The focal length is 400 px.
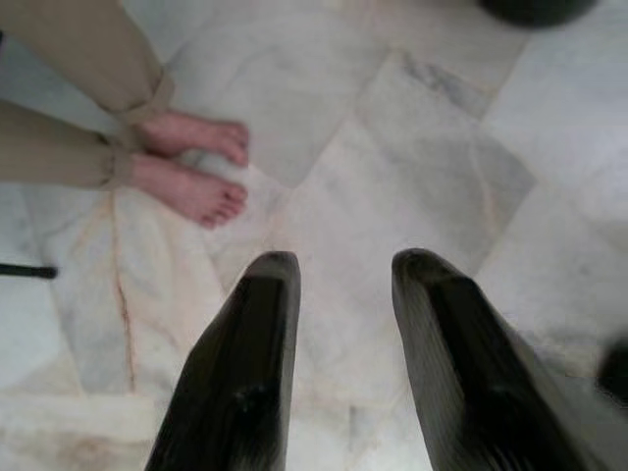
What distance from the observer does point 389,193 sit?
682 millimetres

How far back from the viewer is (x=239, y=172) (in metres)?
0.73

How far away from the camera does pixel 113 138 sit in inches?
25.89

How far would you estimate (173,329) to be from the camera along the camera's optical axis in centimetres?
70.9

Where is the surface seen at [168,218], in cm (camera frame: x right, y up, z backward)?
(-27.6, 3.3, -74.0)

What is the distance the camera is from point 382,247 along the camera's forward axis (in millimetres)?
669

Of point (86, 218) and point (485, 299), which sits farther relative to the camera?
point (86, 218)

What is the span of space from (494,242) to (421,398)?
62.2 cm

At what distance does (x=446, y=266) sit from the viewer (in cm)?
8.4

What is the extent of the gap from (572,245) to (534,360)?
0.68 meters

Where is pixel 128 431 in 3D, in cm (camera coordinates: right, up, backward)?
(-33.3, -34.6, -70.1)

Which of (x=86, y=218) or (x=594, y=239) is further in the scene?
(x=86, y=218)

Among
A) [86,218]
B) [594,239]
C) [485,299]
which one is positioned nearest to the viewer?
[485,299]

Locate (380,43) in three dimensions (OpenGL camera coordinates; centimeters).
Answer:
(11.9, 35.7, -73.5)

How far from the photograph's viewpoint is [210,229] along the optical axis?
2.367 feet

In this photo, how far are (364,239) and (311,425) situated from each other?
1.035 feet

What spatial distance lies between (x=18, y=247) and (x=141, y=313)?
1.020 ft

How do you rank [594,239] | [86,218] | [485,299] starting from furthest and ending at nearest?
[86,218] → [594,239] → [485,299]

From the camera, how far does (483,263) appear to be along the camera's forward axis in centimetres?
64.1

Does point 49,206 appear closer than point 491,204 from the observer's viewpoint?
No

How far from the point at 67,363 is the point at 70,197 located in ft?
1.05

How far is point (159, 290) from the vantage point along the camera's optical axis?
72.3 cm

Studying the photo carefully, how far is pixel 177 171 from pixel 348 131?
0.31 m
